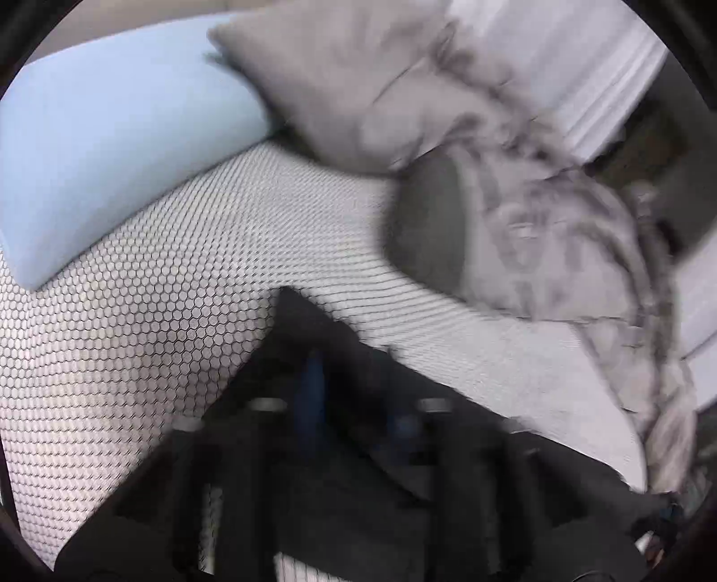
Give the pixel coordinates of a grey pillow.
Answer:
(340, 85)

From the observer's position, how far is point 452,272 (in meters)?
0.342

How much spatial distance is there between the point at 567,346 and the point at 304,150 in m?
0.612

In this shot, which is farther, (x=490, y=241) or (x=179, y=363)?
(x=490, y=241)

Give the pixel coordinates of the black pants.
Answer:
(493, 447)

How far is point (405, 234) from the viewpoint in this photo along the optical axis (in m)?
0.356

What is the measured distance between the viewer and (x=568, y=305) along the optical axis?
419 mm

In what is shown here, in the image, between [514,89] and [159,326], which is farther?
[514,89]

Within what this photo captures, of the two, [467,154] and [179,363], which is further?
[467,154]

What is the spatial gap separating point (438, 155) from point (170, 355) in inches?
16.24

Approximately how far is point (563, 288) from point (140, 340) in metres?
0.616

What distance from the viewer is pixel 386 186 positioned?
423 millimetres

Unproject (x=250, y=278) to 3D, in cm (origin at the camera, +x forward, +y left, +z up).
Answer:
(27.4, 10.5, 0.7)

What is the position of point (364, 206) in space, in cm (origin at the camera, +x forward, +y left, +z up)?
(38.6, -1.6, 11.2)

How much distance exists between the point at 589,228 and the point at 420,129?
0.441 m

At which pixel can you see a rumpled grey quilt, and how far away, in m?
[559,250], 0.409 m

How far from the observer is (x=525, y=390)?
339 mm

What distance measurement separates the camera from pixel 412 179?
0.363 m

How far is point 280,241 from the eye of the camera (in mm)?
311

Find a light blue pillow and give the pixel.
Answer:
[112,148]

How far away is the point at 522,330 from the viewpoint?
40.2 centimetres
